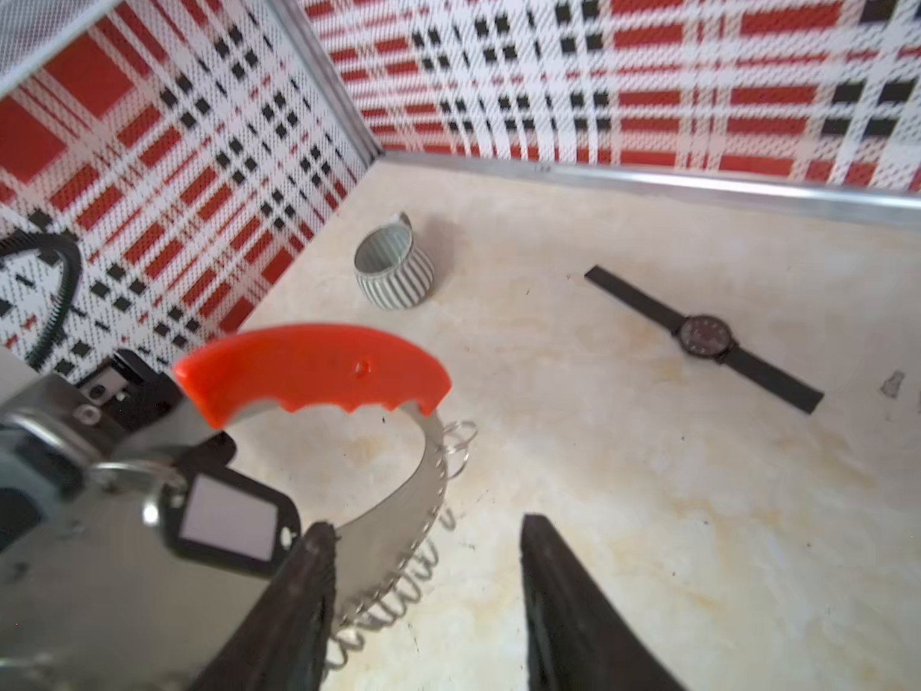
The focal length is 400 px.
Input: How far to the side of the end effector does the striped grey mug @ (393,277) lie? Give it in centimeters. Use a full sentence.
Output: To line the gripper up with the striped grey mug @ (393,277), it needs to move 3.4 cm to the left.
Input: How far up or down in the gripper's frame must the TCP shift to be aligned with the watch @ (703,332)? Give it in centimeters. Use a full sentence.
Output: For the arm to point straight at the watch @ (703,332), its up/down shift in the gripper frame is 8.6 cm down.
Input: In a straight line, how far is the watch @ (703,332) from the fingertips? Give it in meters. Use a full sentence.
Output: The distance from the fingertips to the watch @ (703,332) is 0.372 m.
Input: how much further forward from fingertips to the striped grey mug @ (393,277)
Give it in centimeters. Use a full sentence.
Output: In the pointing direction, the distance still to close between the jaws and the striped grey mug @ (393,277) is 39.7 cm.
